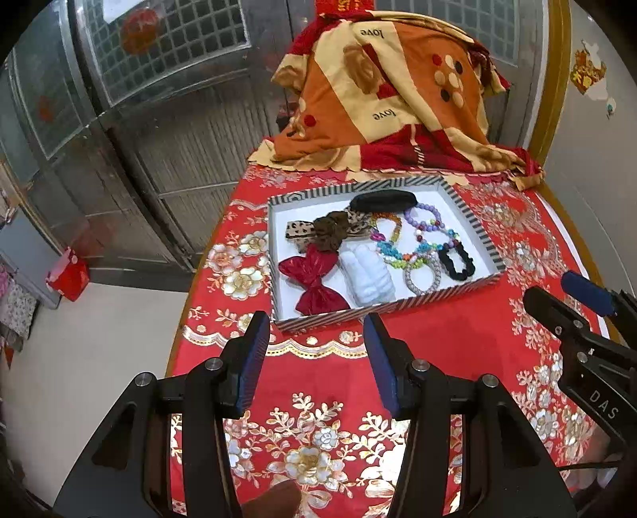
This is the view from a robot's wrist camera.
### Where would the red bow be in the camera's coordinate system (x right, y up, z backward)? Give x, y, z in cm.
(-0.6, -1.1, -32.1)

